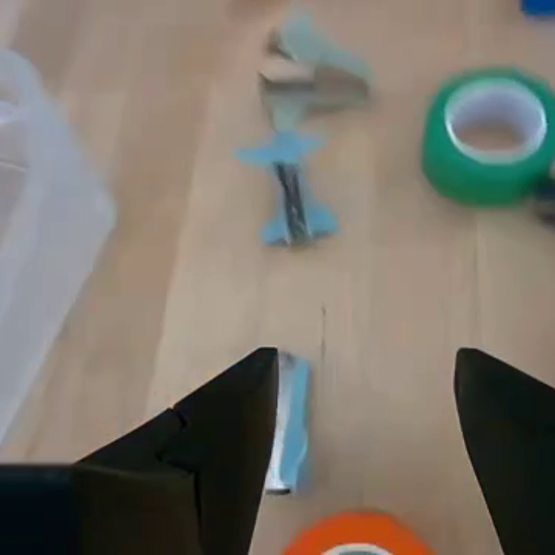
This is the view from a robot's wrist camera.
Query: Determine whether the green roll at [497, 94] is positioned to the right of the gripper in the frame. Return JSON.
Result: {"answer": true}
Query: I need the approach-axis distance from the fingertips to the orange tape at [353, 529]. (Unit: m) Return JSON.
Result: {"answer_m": 0.029}
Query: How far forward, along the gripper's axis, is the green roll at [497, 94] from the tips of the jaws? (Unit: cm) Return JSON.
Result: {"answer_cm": 14.6}
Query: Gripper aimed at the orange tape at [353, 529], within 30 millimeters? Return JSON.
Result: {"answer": false}
